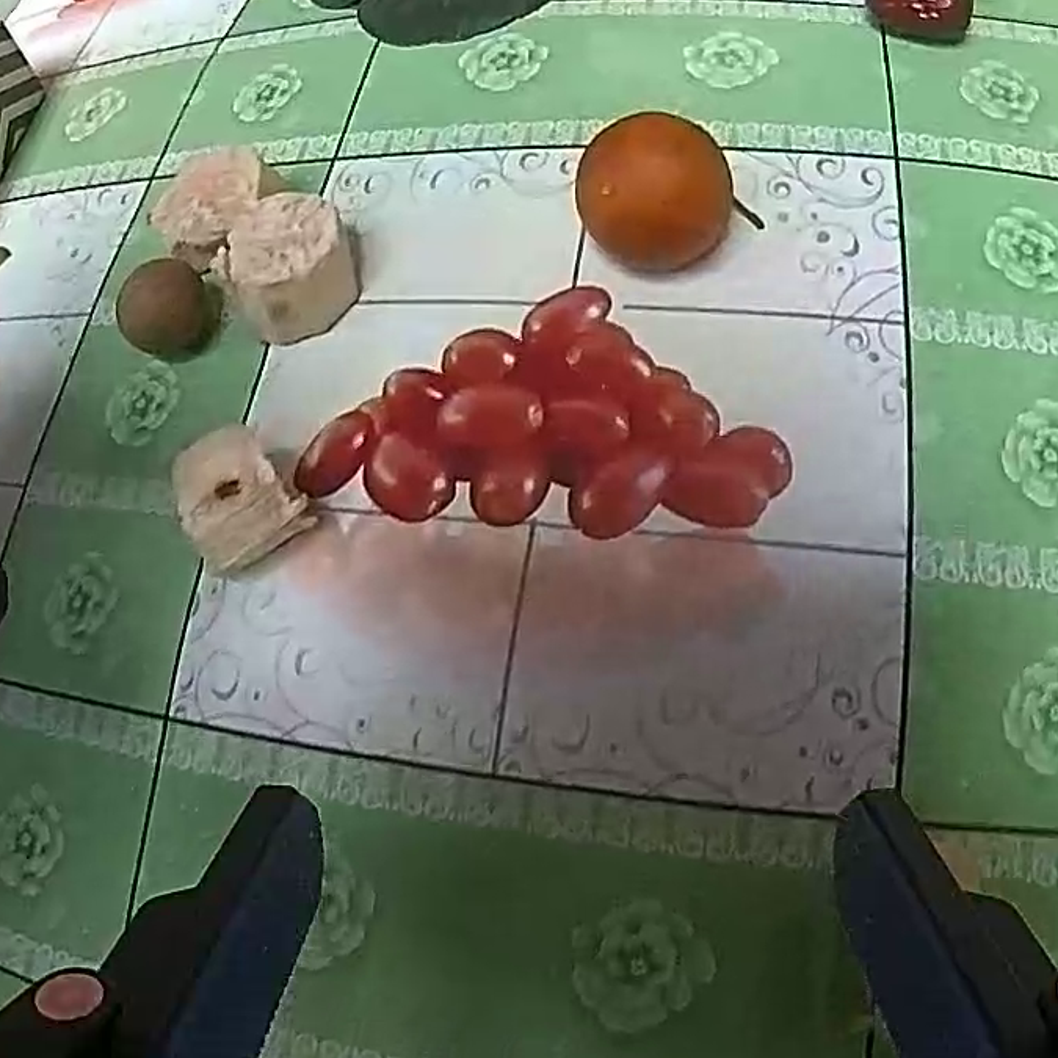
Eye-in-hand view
Which side of the frame should the arm head for if it wants to touch the beige fruit chunk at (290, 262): right or left?
left

If the image centre were the origin and the x-axis pointed right, would the beige fruit chunk's x value be negative or positive?
negative

